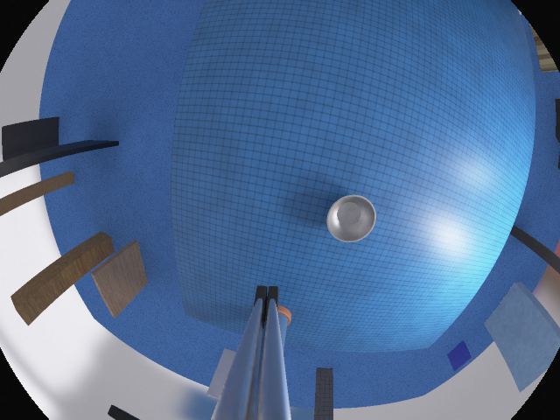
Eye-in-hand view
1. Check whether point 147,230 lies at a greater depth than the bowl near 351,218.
yes
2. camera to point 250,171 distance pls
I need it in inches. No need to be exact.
The depth is 15 inches.
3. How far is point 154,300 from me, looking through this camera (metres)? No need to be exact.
Roughly 1.62 metres from the viewpoint.
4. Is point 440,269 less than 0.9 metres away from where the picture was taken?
yes
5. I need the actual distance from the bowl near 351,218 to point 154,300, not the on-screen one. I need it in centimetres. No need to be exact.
~216 centimetres
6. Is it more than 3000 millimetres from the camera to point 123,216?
no
